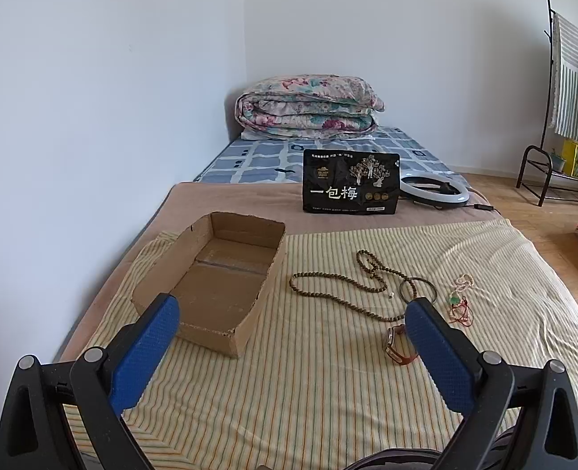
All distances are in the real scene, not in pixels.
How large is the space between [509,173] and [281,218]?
89.10 inches

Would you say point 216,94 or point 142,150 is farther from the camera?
point 216,94

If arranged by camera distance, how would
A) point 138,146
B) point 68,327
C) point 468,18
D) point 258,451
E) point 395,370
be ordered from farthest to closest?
point 468,18 > point 138,146 > point 68,327 > point 395,370 > point 258,451

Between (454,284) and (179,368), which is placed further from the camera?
(454,284)

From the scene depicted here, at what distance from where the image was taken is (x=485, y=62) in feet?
4.290

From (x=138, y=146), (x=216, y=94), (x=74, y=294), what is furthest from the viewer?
(x=216, y=94)

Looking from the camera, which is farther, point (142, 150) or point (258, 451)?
point (142, 150)

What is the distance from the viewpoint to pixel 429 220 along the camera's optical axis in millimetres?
616

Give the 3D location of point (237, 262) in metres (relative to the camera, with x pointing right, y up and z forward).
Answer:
(-0.092, -0.050, 0.490)

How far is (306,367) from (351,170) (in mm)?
450

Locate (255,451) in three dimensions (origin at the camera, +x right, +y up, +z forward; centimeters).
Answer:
(-3.6, -23.4, 22.7)

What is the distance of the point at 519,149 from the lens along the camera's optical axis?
162.1 centimetres

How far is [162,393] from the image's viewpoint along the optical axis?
0.910 ft

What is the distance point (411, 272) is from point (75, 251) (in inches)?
23.80

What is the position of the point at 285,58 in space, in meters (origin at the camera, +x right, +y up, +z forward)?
(-0.025, 1.100, 1.473)

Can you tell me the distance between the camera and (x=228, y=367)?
0.323m

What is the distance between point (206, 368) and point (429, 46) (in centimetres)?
203.2

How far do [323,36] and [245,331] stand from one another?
173.0 cm

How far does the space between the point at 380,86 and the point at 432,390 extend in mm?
1762

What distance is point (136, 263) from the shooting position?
48.3cm

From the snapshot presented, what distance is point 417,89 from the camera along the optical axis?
151.3 centimetres

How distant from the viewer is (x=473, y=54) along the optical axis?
1.296m

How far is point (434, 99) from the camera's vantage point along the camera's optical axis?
1536 millimetres
